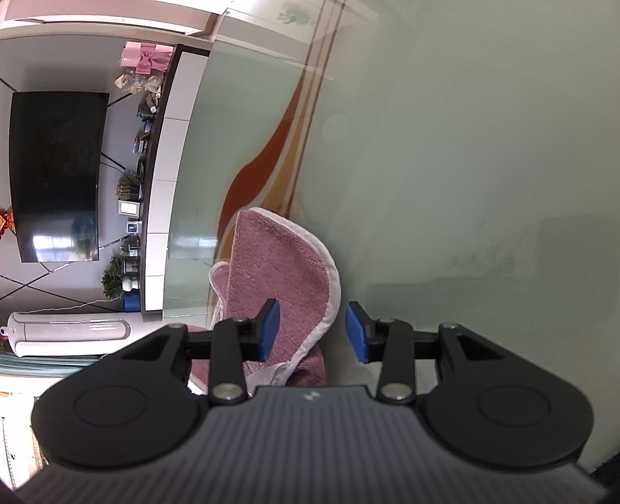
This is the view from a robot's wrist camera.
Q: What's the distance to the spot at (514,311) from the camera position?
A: 0.092m or so.
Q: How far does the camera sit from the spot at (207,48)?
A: Maybe 1.193m.
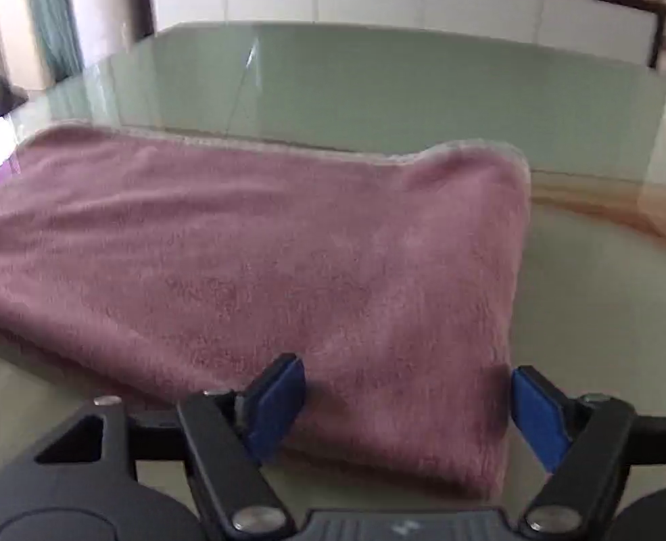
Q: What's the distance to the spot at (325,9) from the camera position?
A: 1.565m or so.
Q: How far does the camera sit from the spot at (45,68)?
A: Maybe 2.019m.
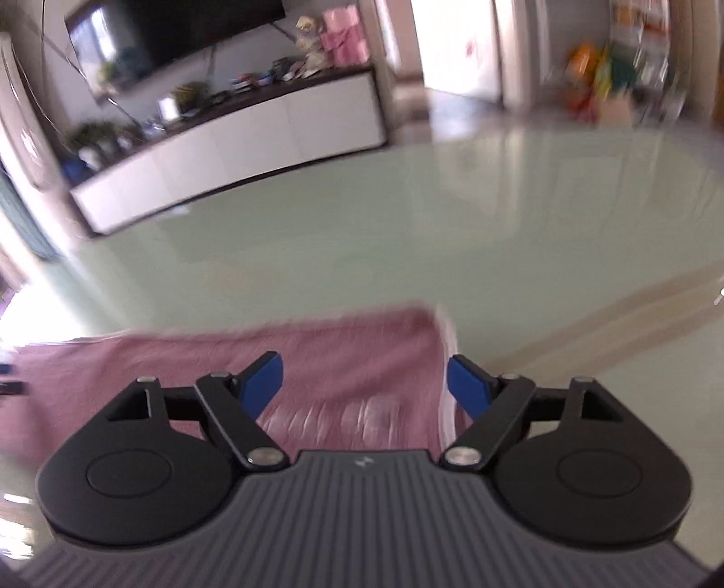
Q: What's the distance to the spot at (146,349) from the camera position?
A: 0.238m or so.
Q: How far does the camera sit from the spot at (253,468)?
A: Maybe 0.052m.
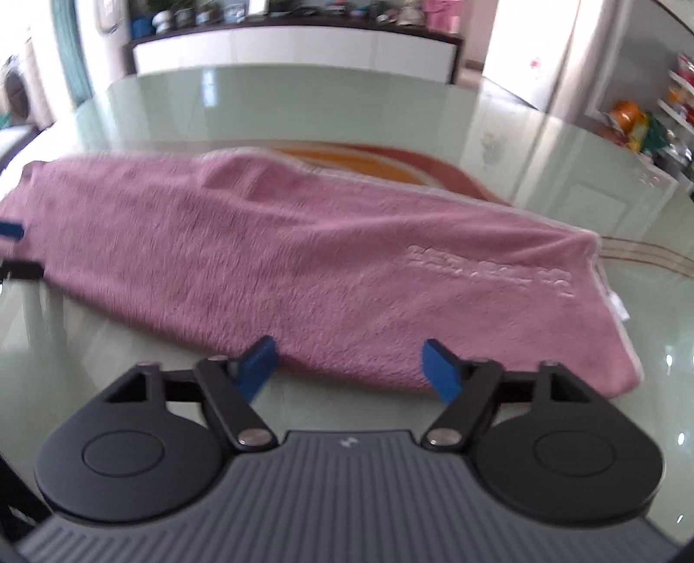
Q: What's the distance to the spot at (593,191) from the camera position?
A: 0.293m or so.
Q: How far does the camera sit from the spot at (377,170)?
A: Maybe 0.267m.
